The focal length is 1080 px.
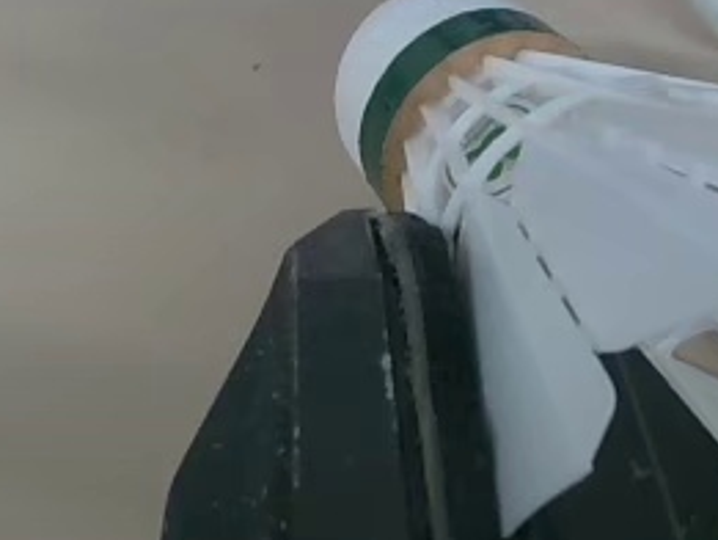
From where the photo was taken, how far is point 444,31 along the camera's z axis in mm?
118

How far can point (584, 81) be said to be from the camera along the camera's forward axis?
0.347 ft

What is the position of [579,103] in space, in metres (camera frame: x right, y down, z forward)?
(0.021, -0.016, 0.101)

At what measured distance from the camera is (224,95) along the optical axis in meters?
0.146

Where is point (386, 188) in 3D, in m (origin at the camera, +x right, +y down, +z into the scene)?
(0.003, -0.009, 0.118)

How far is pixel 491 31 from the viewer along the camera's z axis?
0.118 meters

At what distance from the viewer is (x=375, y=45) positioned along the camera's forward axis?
4.74 inches

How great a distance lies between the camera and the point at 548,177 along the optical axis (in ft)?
0.294

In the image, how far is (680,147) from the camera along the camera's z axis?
0.095 meters

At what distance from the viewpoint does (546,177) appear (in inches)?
3.53

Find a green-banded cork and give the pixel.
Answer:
(422, 50)
